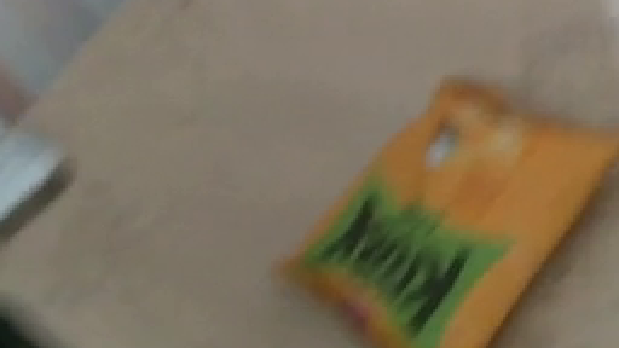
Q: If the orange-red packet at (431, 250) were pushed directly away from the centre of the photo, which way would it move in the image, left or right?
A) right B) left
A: A) right
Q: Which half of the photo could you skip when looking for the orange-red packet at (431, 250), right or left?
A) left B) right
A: A) left
